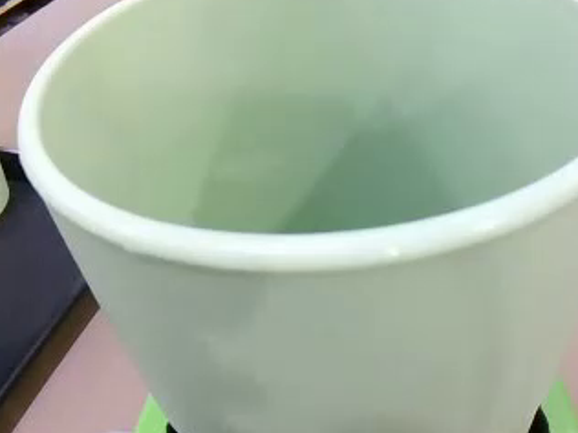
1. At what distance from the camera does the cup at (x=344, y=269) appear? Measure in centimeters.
I'd say 5.5 cm.
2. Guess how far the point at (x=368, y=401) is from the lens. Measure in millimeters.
70 mm from the camera.
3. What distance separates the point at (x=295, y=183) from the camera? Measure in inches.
5.1 in or so.
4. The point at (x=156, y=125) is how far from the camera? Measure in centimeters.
10.9 cm from the camera.
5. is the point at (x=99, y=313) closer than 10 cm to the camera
no
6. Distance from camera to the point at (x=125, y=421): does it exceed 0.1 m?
yes
